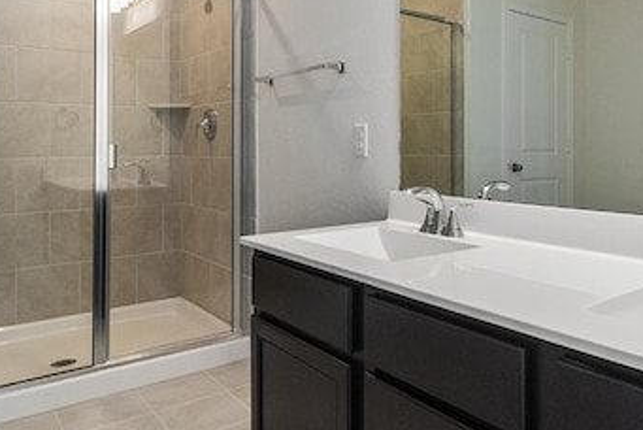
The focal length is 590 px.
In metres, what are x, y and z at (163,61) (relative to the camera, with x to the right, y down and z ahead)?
(-0.75, -0.75, 2.94)

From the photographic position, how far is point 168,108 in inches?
117

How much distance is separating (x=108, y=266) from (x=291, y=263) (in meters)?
1.61

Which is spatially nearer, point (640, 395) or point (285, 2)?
point (640, 395)

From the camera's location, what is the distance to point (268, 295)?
1589 millimetres

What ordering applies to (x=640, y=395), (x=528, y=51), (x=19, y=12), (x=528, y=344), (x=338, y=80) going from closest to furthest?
1. (x=640, y=395)
2. (x=528, y=344)
3. (x=528, y=51)
4. (x=338, y=80)
5. (x=19, y=12)

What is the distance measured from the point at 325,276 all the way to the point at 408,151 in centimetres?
78

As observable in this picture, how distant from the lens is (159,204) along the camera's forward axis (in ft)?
10.0

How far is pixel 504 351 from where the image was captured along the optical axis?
87cm

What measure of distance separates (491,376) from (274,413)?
2.71 ft

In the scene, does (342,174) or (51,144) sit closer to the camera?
(342,174)

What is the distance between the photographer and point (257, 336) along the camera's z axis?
1652 millimetres

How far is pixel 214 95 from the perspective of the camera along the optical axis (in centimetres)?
300

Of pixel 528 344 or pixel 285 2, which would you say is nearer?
pixel 528 344

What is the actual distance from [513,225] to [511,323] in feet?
2.51

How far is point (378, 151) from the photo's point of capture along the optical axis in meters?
2.10

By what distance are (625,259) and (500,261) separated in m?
0.28

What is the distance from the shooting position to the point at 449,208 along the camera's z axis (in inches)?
69.5

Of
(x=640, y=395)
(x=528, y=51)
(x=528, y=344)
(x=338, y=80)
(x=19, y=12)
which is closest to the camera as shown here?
(x=640, y=395)

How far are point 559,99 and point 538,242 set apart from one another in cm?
38

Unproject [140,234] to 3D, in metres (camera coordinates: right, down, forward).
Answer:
(-0.85, 0.08, 3.02)

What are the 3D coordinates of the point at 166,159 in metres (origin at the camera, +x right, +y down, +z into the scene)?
(-0.73, -0.28, 2.99)

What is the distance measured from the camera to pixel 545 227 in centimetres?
147
